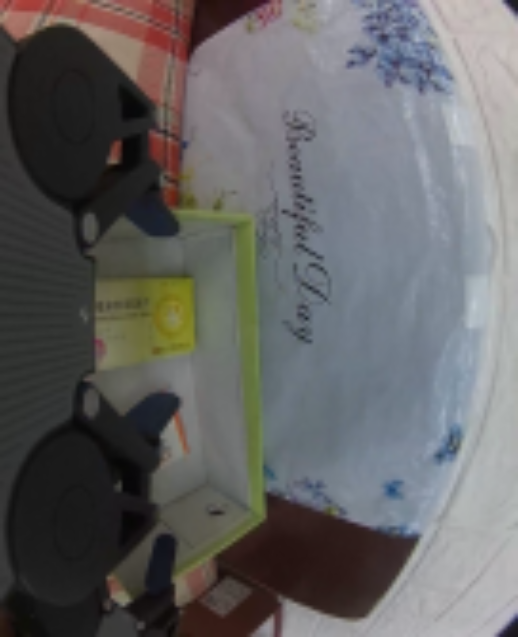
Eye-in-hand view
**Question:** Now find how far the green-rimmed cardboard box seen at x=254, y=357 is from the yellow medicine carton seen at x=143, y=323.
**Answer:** 0.090 meters.

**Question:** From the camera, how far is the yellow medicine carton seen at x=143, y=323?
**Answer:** 0.220 meters.

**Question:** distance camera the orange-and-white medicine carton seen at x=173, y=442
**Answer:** 0.244 meters.

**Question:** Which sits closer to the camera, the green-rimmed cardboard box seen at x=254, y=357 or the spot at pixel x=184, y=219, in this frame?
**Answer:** The spot at pixel x=184, y=219.

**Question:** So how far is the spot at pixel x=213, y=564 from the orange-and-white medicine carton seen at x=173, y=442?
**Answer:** 0.267 meters.

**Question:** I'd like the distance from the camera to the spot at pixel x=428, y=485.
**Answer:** 0.151 meters.

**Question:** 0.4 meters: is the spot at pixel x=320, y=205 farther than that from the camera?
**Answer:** Nope.

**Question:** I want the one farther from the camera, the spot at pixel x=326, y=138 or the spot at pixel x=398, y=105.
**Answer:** The spot at pixel x=326, y=138.

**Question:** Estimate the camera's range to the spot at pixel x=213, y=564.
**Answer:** 0.321 meters.

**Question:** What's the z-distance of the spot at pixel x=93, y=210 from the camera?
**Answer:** 0.061 meters.

